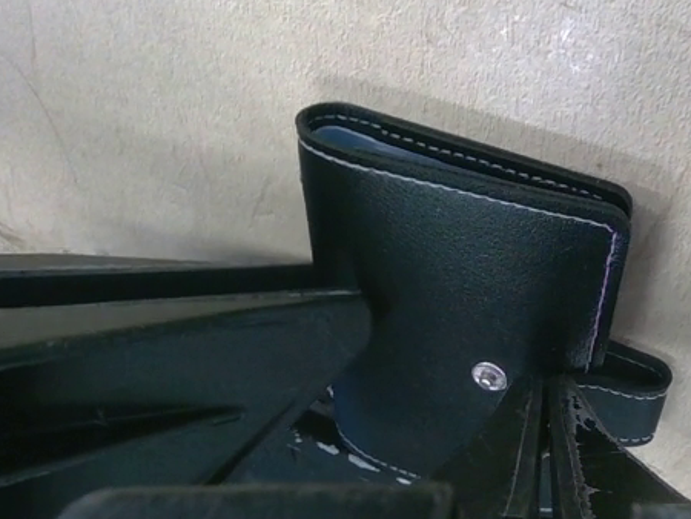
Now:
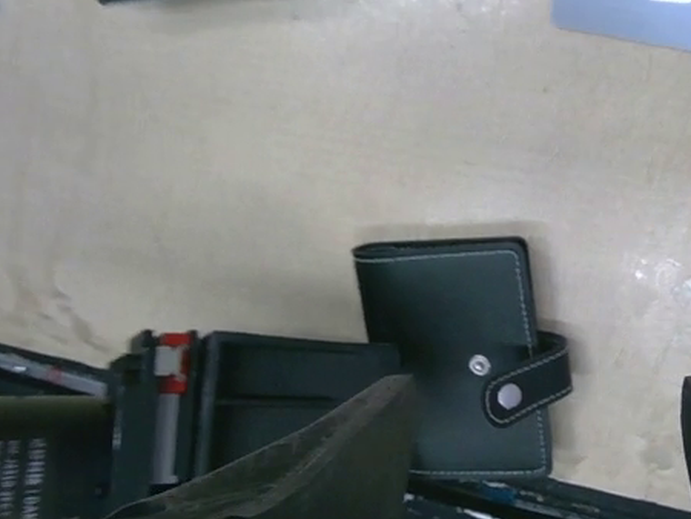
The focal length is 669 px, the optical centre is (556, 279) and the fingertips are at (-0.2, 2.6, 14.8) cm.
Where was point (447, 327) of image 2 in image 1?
[443, 300]
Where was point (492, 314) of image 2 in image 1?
[534, 306]
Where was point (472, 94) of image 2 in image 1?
out of view
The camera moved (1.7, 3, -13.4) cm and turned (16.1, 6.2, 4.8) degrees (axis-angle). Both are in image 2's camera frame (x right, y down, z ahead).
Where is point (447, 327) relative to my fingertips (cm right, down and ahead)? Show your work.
Match in image 1: (443, 300)
Lens distortion: small
Without the rotation = (443, 300) rotated by (-16.1, -6.2, -4.8) degrees = (369, 512)
Disparity in y = 512 − 327 = 185 px
Pixels from centre = 512 − 279 = 233 px
Depth = (focal length × move down − pixels from centre × move ahead) / disparity = (669 × 3 − 233 × (-13.4)) / 185 = (2007 − (-3122.2)) / 185 = 5129.2 / 185 = 27.7 cm
Right of the camera = (x − centre x) × depth / focal length = (447 − 556) × 27.7 / 669 = -4.5 cm
Down from the camera = (y − centre y) × depth / focal length = (327 − 279) × 27.7 / 669 = 2.0 cm
From the fingertips = (right, down, depth) − fingertips = (-4.5, 2.0, 27.7) − (-0.2, 2.6, 14.8) = (-4.3, -0.6, 12.9) cm
Between the fingers? no
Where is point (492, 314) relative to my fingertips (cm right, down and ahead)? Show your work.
Match in image 1: (534, 306)
Lens distortion: small
Without the rotation = (534, 306) rotated by (-16.1, -6.2, -4.8) degrees = (468, 508)
Disparity in y = 508 − 314 = 194 px
Pixels from centre = 508 − 279 = 229 px
Depth = (focal length × move down − pixels from centre × move ahead) / disparity = (669 × 3 − 229 × (-13.4)) / 194 = (2007 − (-3068.6)) / 194 = 5075.6 / 194 = 26.2 cm
Right of the camera = (x − centre x) × depth / focal length = (492 − 556) × 26.2 / 669 = -2.5 cm
Down from the camera = (y − centre y) × depth / focal length = (314 − 279) × 26.2 / 669 = 1.4 cm
From the fingertips = (right, down, depth) − fingertips = (-2.5, 1.4, 26.2) − (-0.2, 2.6, 14.8) = (-2.3, -1.2, 11.4) cm
Between the fingers? no
